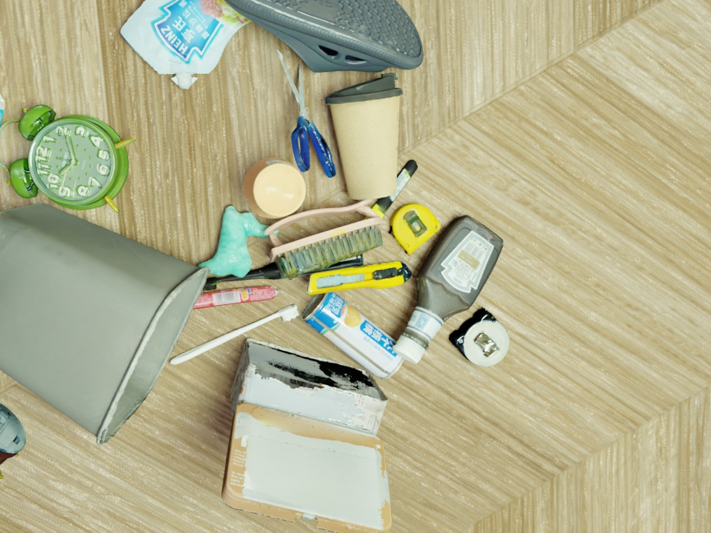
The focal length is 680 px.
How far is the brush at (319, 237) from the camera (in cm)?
83.6
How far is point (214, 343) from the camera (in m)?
0.877
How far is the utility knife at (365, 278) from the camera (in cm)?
86.1
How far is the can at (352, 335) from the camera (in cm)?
87.6
